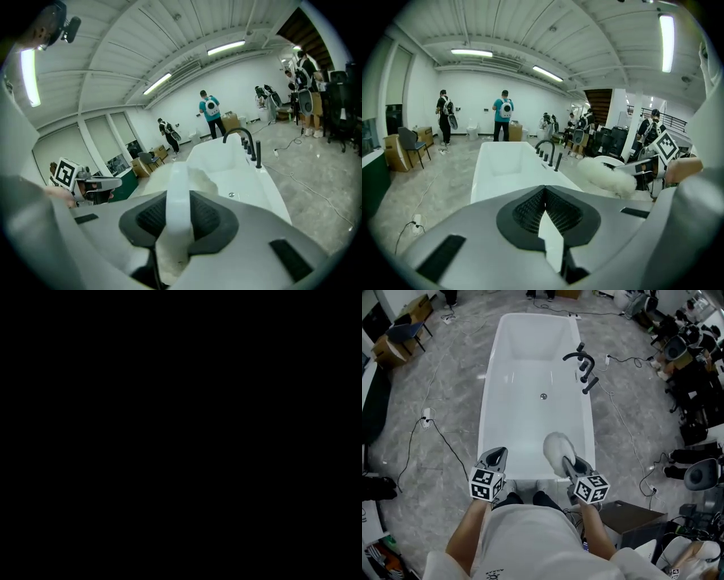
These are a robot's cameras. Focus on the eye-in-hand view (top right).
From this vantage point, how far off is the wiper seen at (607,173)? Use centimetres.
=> 18.9 centimetres
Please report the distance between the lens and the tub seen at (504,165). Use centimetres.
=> 120.7 centimetres
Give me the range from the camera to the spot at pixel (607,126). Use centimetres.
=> 265.5 centimetres
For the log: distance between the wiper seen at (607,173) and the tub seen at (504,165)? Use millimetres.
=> 1290 millimetres
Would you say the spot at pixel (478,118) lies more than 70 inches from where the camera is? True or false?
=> true
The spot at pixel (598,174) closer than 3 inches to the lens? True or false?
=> false
